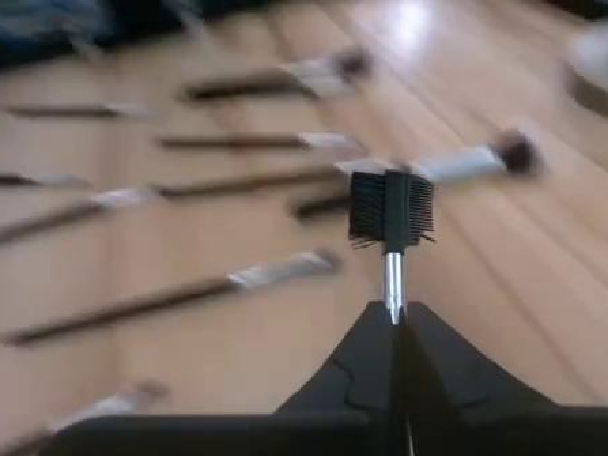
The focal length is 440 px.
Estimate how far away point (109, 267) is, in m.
0.222
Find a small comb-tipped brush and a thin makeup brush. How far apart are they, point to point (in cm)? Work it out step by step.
Small comb-tipped brush: at (392, 195), depth ≈ 11.5 cm
Thin makeup brush: at (317, 263), depth ≈ 20.9 cm
Difference across the image ≈ 3.4 cm
Depth difference = 20.9 - 11.5 = 9.4 cm
Distance = sqrt(difference across the image^2 + depth difference^2) = sqrt(3.4^2 + 9.4^2) = 10.0 cm
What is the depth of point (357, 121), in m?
0.295
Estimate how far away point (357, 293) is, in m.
0.194
